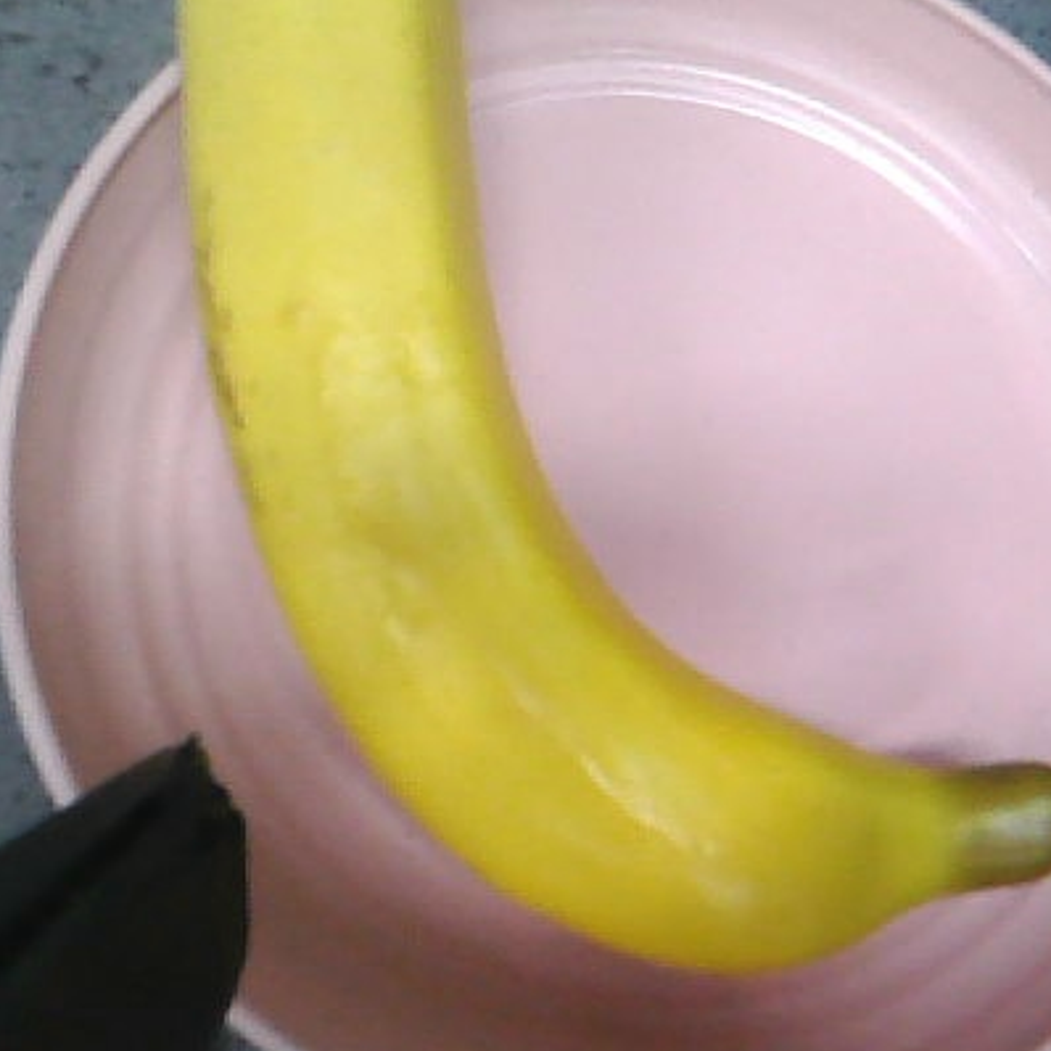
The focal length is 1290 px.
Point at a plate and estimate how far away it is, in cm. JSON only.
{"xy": [912, 392], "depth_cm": 22.7}
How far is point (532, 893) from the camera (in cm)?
16.4
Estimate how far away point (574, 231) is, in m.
0.220
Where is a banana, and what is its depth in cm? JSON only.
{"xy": [460, 606], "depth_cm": 16.1}
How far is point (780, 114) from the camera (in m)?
0.229
